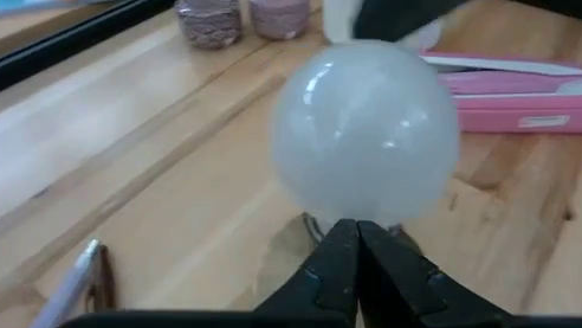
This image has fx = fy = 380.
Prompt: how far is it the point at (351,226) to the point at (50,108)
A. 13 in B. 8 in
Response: A.

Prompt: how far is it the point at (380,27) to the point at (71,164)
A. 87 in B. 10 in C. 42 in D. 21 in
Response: B.

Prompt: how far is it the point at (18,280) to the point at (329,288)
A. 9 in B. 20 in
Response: A.

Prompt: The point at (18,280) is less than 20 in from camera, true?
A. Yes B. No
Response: A.

